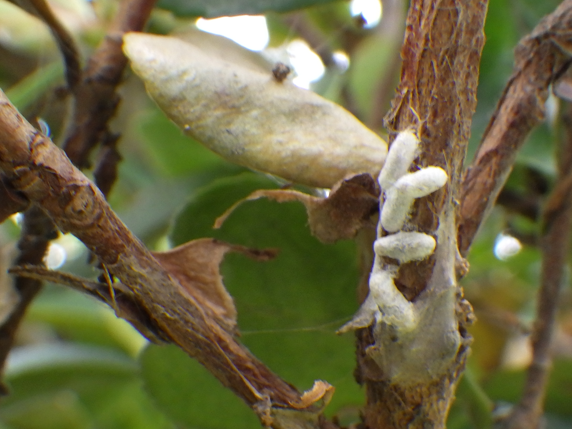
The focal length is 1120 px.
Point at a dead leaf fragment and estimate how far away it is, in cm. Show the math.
Location: (328, 209)
Opposite edges: (220, 215), (376, 204)
Size in the image = sqrt((376 - 220)**2 + (215 - 204)**2) = 156 px
True size ~ 1.5 cm
Depth = focal length * true size / size in the image = 1120 * 1.5 / 156 = 10.8 cm
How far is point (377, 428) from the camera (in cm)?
10.8
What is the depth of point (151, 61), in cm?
10.8
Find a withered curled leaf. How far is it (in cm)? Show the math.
Location: (254, 113)
Opposite edges: (124, 49), (377, 170)
Size in the image = sqrt((377 - 124)**2 + (170 - 49)**2) = 280 px
True size ~ 2.7 cm
Depth = focal length * true size / size in the image = 1120 * 2.7 / 280 = 10.8 cm
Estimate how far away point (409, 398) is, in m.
0.104
